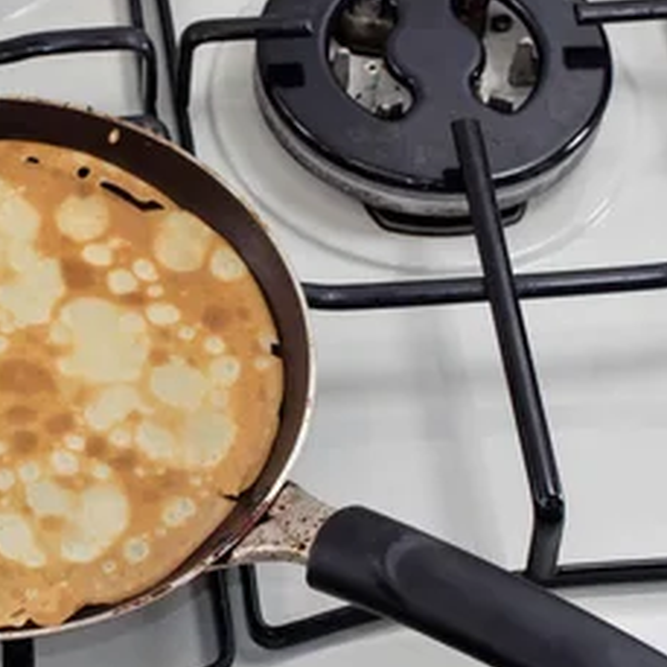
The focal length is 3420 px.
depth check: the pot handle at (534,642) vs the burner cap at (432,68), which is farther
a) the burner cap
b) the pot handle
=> a)
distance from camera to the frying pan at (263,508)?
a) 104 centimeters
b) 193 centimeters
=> a)
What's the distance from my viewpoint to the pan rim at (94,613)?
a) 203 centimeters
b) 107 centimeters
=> b)
